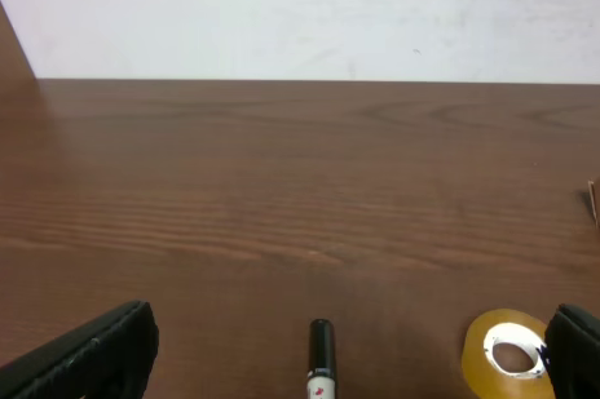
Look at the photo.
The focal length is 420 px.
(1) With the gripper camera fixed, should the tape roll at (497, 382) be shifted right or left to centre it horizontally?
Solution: Left
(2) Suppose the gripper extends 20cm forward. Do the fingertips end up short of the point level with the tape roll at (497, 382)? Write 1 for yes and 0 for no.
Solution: 0
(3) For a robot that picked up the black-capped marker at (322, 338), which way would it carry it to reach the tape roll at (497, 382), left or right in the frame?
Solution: Right
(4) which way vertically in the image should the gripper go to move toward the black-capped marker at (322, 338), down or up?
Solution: Down
